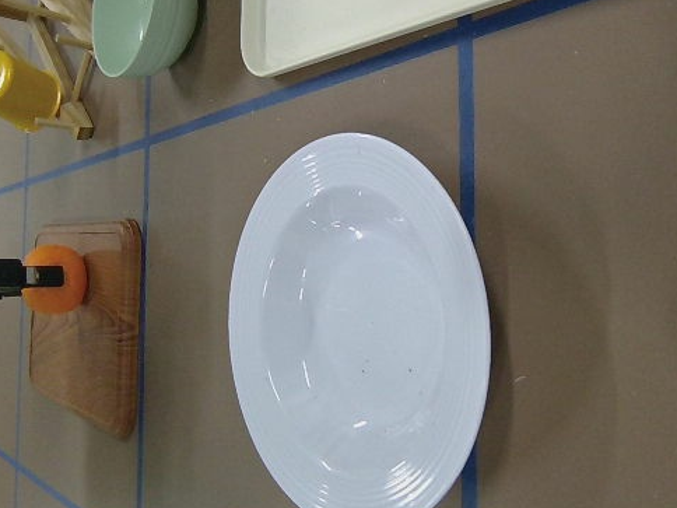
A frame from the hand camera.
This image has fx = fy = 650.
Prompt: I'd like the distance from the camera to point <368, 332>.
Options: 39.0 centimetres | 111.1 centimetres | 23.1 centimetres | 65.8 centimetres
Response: 39.0 centimetres

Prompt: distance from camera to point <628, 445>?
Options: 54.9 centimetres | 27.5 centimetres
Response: 27.5 centimetres

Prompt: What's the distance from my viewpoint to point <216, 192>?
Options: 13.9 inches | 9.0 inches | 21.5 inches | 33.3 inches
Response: 21.5 inches

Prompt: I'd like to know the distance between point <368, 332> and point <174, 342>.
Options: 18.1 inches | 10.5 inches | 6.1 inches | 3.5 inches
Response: 10.5 inches

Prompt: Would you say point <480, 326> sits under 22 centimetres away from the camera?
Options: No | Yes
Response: No

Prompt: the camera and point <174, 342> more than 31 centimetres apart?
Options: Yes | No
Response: Yes

